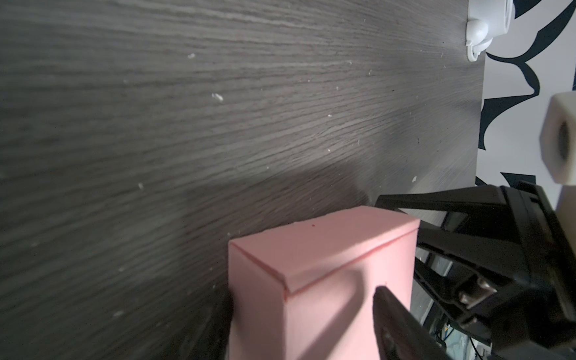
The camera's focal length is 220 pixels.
the surface at <293, 145>-the surface at <551, 55> closer to camera - the surface at <293, 145>
the surface at <487, 96> vs the surface at <289, 336> depth delta - 412 mm
distance from camera to the surface at <217, 341> - 85 mm
range to the surface at <184, 319> - 91 mm
the surface at <151, 275> camera range - 81 mm
